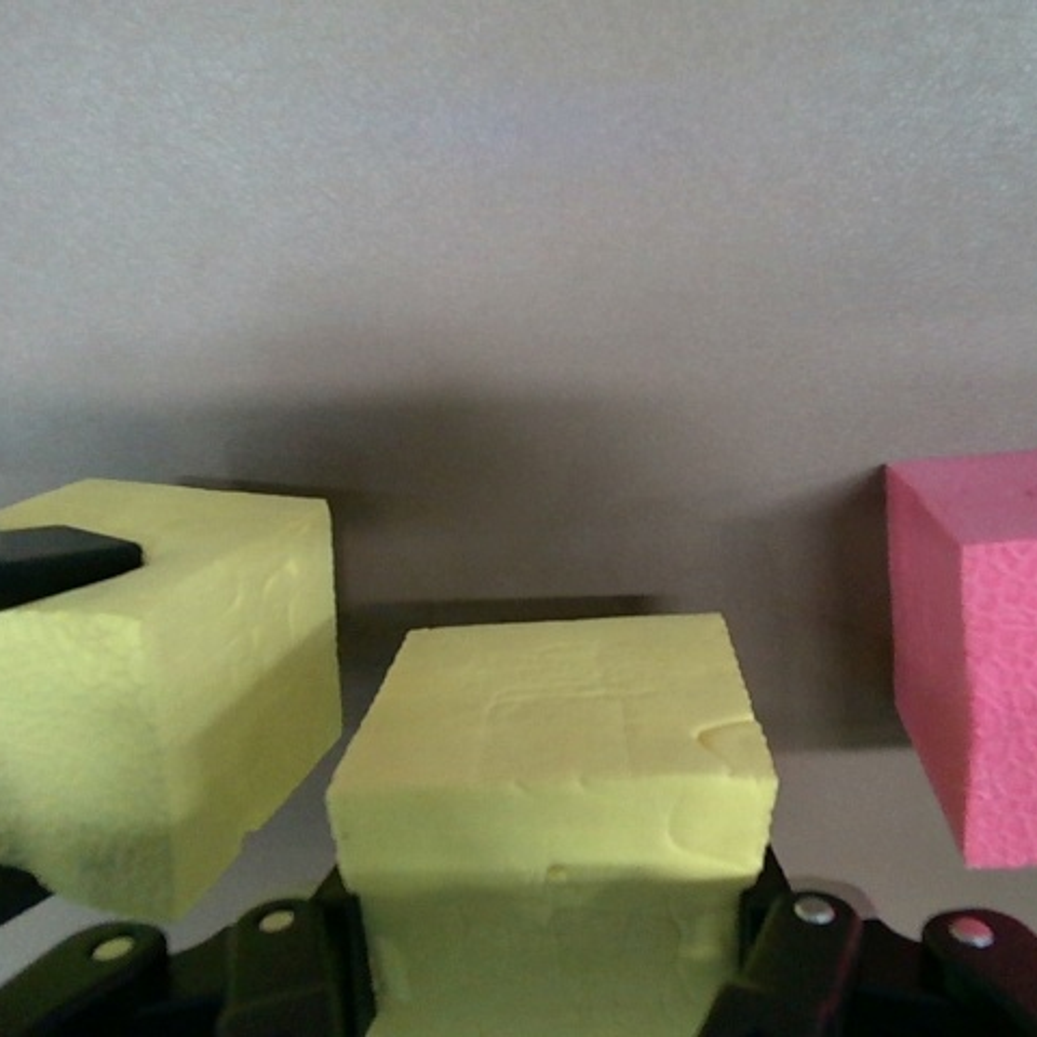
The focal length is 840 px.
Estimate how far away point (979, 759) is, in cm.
13.4
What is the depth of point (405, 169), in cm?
17.7
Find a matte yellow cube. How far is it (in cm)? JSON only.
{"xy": [554, 789], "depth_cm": 10.8}
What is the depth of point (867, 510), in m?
0.19
